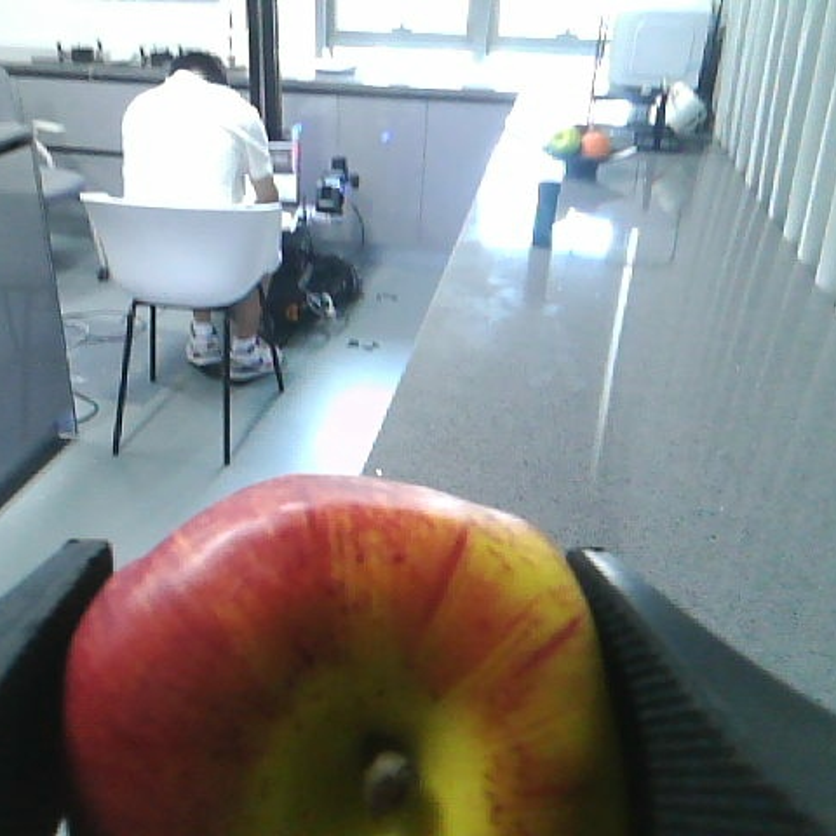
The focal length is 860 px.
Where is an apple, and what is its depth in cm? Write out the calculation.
Position in the image: (347, 653)
Edges: (68, 655), (598, 655)
Size in pixels = 598 - 68 = 530 px
Real size ~ 6.0 cm
Depth = focal length * real size / size in pixels = 860 * 6.0 / 530 = 9.7 cm
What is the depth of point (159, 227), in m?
2.231
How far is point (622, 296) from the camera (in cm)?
147.9
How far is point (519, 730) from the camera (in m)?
0.095
